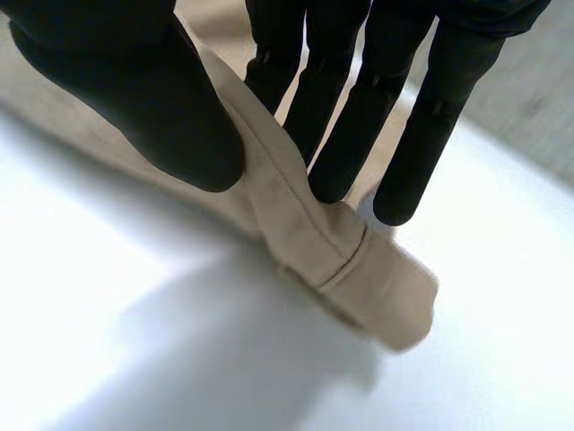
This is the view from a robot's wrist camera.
Question: From the camera, how far is point (551,318)?
[1] 253 millimetres
[2] 165 millimetres
Answer: 1

Question: So how far away from us is point (386,74) in this picture?
[1] 69 millimetres
[2] 121 millimetres
[3] 39 millimetres
Answer: 2

Question: Depth check: which is nearer the camera, point (35,408) or point (532,128)?
[1] point (532,128)
[2] point (35,408)
Answer: 2

Question: Looking at this photo, is point (53,367) or point (557,277) farther from where the picture was taken?
[1] point (53,367)
[2] point (557,277)
Answer: 2

Question: Point (551,318) to point (53,367), how far?
[1] 305 millimetres
[2] 145 millimetres
[3] 643 millimetres
[4] 1356 millimetres
Answer: 1

Question: Let me check the distance from point (557,277) to point (35,408).
[1] 63 millimetres
[2] 202 millimetres
[3] 364 millimetres
[4] 113 millimetres
Answer: 3

Question: What's the depth to point (478,299)?
[1] 123 millimetres
[2] 915 millimetres
[3] 469 millimetres
[4] 240 millimetres
Answer: 4

